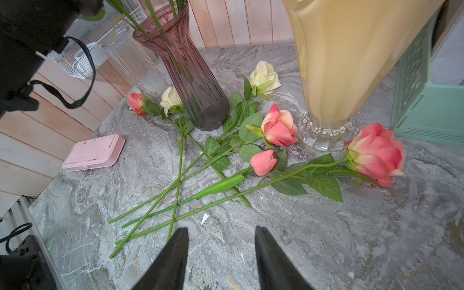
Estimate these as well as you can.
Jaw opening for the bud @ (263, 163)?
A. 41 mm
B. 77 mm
A. 41 mm

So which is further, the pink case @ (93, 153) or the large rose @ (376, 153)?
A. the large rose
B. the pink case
B. the pink case

